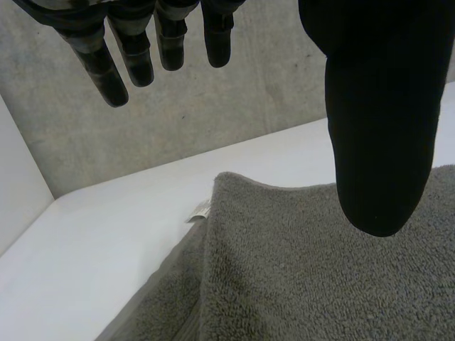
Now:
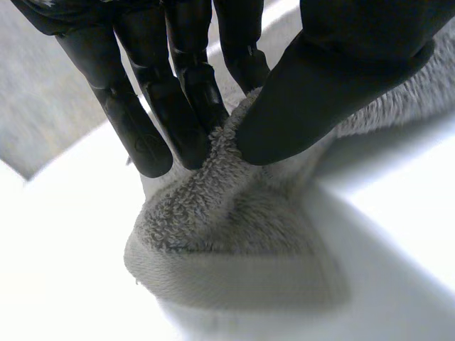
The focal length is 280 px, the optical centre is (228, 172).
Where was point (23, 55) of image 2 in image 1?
[96, 104]
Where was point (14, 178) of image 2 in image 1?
[45, 194]
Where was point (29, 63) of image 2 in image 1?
[97, 111]
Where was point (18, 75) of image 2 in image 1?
[86, 117]
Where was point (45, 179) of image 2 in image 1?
[69, 205]
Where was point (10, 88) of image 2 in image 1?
[75, 125]
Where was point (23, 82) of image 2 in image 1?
[86, 123]
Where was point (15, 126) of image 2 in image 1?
[65, 152]
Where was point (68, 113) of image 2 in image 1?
[110, 155]
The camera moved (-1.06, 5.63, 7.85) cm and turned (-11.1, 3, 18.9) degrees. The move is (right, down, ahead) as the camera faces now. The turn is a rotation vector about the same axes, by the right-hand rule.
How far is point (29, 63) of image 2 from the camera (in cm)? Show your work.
Same point in image 1: (97, 111)
Lens distortion: small
Corrected for the turn = (97, 111) rotated by (11.1, -3, -18.9) degrees = (49, 103)
Disparity in y = 103 - 63 = 40 px
Pixels from centre = 103 - 172 = -69 px
Depth = (focal length × move down - pixels from centre × move ahead) / disparity = (280 × 5.63 - (-69) × 7.85) / 40 = (1576.4 - (-541.65)) / 40 = 2118.05 / 40 = 53.0 cm
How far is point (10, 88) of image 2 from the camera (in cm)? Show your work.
Same point in image 1: (75, 125)
Lens distortion: small
Corrected for the turn = (75, 125) rotated by (11.1, -3, -18.9) degrees = (33, 125)
Disparity in y = 125 - 88 = 37 px
Pixels from centre = 125 - 172 = -47 px
Depth = (focal length × move down - pixels from centre × move ahead) / disparity = (280 × 5.63 - (-47) × 7.85) / 37 = (1576.4 - (-368.95)) / 37 = 1945.35 / 37 = 52.6 cm
